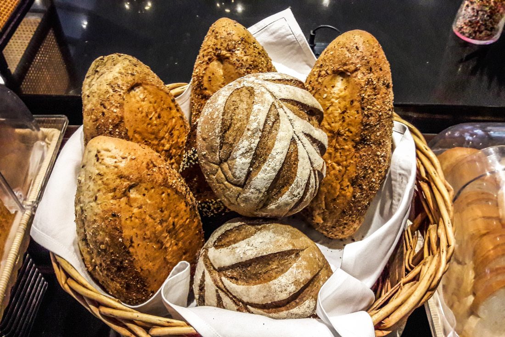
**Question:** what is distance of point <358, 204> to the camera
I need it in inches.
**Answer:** 25.3

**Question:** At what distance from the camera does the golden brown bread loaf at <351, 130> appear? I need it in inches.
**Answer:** 24.5

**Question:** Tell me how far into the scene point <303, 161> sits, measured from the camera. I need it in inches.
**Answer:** 22.2

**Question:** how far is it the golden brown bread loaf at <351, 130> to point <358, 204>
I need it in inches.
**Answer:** 3.6

